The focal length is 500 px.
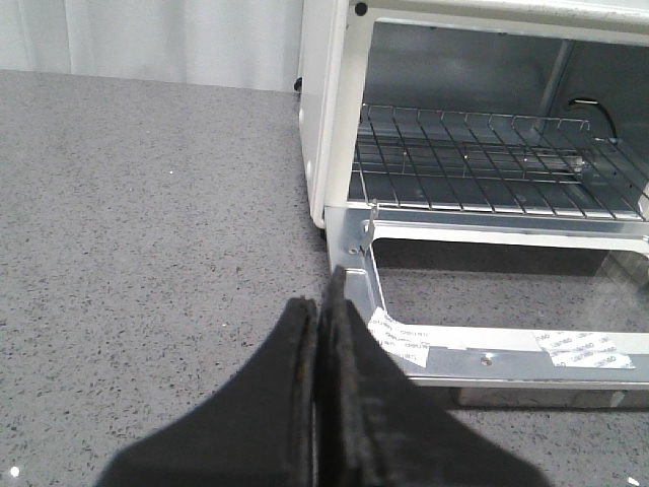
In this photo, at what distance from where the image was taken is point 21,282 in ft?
1.125

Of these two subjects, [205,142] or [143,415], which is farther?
[205,142]

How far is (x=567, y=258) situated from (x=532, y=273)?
4.8 cm

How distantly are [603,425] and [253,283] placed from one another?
0.239 m

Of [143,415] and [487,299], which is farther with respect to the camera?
[487,299]

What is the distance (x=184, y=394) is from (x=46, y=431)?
69 mm

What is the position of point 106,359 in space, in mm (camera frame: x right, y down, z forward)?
(-129, 82, 296)

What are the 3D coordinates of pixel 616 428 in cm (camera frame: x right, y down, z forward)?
(16.9, 12.1, 29.1)

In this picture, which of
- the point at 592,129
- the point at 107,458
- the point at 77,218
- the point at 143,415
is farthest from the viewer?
the point at 592,129

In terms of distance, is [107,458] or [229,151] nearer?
[107,458]

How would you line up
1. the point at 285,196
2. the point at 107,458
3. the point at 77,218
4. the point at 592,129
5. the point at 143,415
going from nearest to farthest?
the point at 107,458 → the point at 143,415 → the point at 77,218 → the point at 285,196 → the point at 592,129

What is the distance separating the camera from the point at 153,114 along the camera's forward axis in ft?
1.999

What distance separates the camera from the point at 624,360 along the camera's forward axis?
0.289m

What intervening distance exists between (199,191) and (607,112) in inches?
15.93

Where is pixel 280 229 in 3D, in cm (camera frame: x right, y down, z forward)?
(-3.9, 0.8, 42.9)

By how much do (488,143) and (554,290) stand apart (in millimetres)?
213

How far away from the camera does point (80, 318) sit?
32.1 centimetres

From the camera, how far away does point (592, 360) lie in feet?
0.939

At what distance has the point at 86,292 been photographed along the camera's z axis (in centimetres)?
34.1

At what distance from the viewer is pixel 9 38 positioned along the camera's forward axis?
0.655m

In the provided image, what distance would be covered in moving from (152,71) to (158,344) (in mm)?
500

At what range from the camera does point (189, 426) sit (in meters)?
0.064

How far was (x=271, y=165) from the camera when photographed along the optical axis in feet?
1.731
